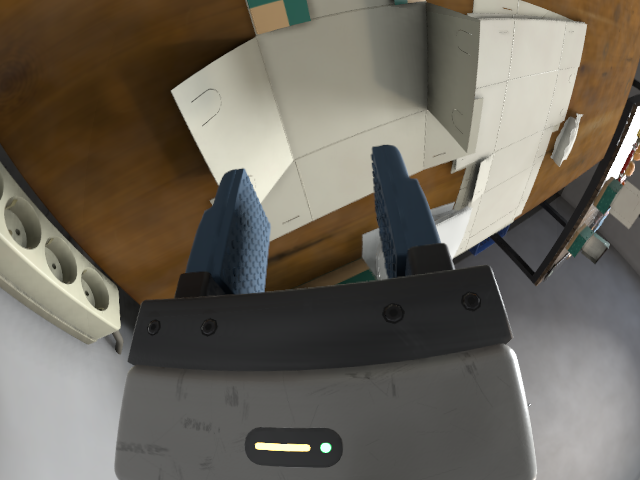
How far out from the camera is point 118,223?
20.0cm

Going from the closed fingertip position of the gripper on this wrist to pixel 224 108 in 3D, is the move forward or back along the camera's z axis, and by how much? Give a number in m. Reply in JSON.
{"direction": "forward", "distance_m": 0.025}

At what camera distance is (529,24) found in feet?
0.696

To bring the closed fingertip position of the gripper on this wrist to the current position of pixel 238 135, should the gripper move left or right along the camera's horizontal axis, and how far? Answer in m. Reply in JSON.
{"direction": "left", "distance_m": 0.047}

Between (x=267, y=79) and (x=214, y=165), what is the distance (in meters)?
0.071

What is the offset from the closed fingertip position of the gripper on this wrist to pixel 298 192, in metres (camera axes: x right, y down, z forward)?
(-0.017, -0.020, 0.131)

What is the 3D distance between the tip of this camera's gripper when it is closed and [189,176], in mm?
123

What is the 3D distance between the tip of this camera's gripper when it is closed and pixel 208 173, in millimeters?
118

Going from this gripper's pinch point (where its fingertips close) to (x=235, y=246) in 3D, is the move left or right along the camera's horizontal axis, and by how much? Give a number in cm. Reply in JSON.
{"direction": "left", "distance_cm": 2.6}

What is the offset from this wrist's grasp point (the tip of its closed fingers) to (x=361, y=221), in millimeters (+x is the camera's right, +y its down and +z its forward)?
(47, 1, 198)

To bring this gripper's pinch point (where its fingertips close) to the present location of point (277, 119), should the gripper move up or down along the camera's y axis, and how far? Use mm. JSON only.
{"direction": "up", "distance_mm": 64}

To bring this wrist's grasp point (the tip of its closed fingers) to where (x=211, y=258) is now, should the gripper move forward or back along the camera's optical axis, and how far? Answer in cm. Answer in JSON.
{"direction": "back", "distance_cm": 4.0}

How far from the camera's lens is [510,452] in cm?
3.8

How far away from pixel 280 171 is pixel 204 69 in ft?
0.337

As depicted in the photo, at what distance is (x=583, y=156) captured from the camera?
21.14 inches

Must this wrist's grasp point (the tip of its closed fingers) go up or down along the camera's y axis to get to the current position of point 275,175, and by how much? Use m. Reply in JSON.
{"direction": "up", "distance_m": 0.026}

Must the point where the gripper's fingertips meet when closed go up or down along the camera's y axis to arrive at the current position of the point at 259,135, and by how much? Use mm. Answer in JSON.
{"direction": "up", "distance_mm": 48}

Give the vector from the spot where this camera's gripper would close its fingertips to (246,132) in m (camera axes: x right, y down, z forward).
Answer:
(-0.044, -0.046, 0.047)

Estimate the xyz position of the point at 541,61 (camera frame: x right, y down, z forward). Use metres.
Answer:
(0.275, -0.222, 0.257)

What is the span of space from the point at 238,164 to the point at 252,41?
0.079m
